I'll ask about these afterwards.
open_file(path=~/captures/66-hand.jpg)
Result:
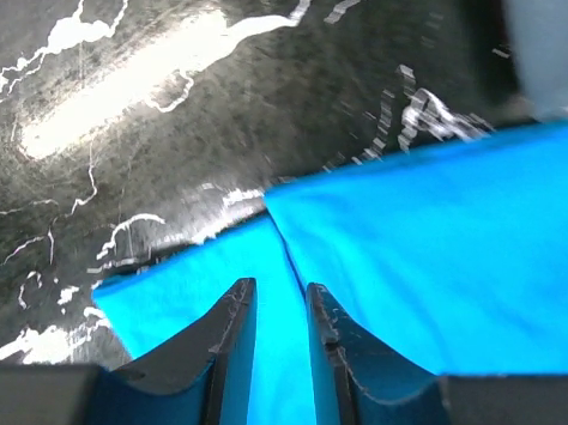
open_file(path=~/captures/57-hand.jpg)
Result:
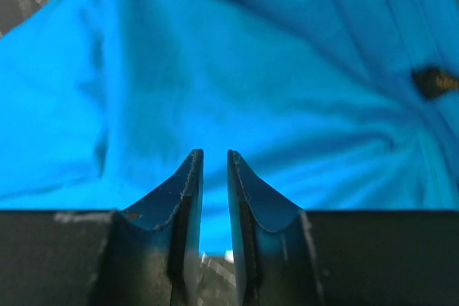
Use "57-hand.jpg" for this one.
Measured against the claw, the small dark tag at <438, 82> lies right.
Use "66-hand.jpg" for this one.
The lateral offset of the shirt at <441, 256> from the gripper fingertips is 0.072 m to the right.
